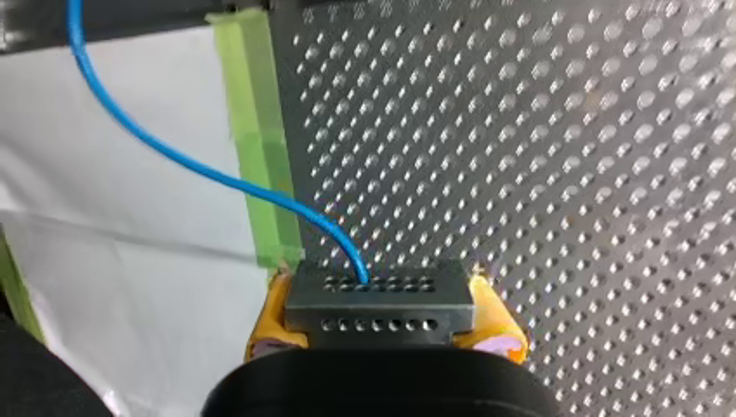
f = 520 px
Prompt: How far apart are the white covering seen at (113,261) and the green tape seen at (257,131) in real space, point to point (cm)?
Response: 26.0 centimeters

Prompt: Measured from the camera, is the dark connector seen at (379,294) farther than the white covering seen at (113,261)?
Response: no

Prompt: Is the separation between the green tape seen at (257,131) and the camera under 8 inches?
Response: no

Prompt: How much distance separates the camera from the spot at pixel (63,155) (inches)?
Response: 21.3 inches

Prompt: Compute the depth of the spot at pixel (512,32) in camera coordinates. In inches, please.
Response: 12.7 inches

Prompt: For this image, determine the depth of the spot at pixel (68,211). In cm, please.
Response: 57.2 centimeters

